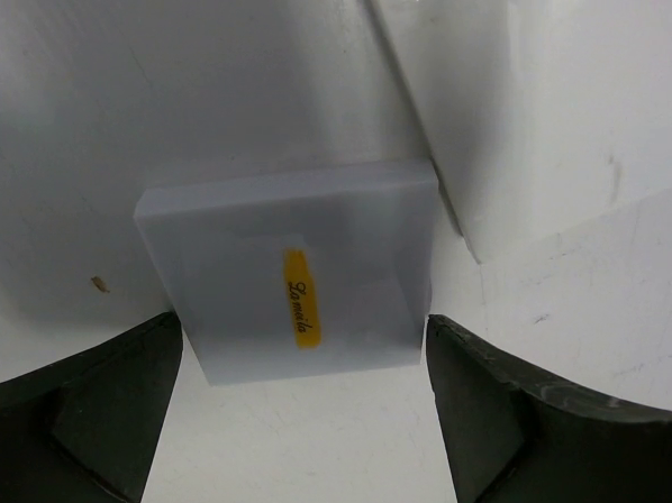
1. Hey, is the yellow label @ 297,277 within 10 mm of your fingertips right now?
no
